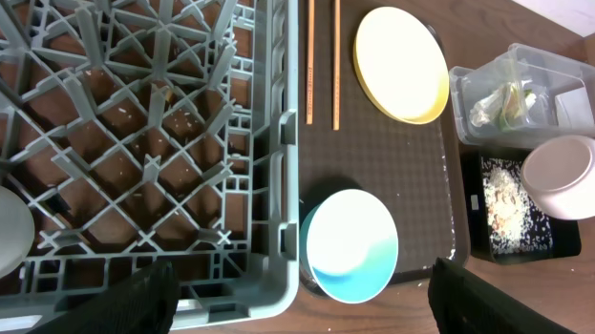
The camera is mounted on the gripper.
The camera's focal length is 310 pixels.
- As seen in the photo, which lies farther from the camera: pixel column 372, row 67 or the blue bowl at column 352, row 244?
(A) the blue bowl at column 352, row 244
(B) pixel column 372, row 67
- (B)
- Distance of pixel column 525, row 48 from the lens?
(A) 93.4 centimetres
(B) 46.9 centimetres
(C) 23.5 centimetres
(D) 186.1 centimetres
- (B)
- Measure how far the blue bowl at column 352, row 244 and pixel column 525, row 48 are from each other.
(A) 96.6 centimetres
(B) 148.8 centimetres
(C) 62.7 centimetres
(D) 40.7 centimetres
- (D)
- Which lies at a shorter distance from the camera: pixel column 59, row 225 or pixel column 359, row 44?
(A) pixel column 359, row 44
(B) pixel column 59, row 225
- (B)
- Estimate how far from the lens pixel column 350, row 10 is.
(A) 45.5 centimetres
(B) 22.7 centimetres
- (A)
